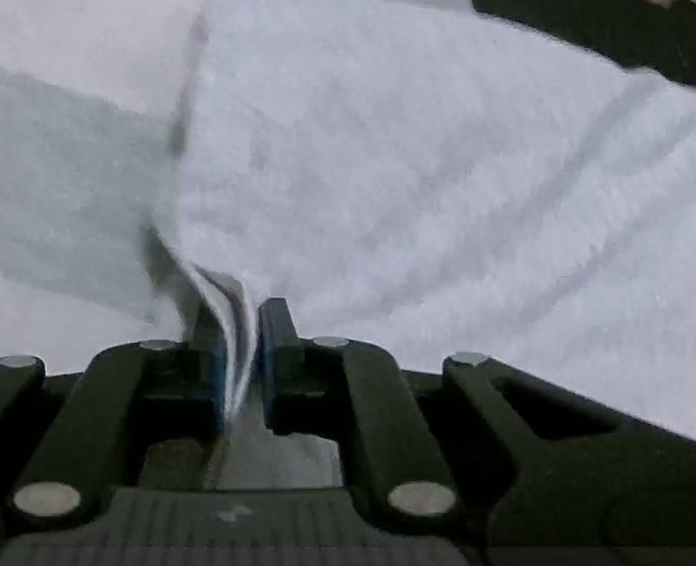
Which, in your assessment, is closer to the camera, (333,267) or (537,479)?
(537,479)

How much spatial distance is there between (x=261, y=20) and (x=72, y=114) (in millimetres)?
69

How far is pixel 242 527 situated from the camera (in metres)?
0.062

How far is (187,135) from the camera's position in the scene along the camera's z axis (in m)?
0.186

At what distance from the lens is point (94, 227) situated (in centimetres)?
17.3

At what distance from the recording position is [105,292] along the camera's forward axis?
0.170m

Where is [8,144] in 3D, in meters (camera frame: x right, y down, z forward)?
(-0.101, -0.040, 0.168)

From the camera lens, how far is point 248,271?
0.166 m

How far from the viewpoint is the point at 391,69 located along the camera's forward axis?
19.2 cm

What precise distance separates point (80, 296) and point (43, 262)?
1.5cm

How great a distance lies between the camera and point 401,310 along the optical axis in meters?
0.172

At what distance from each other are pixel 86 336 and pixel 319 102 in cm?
9.6

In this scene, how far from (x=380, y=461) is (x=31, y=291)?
0.128m

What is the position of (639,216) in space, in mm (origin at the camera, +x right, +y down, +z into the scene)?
(111, -20, 222)

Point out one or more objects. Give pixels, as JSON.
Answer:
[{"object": "white garment", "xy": [480, 185]}]

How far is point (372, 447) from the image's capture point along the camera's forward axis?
2.96 inches

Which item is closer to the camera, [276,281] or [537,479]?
[537,479]
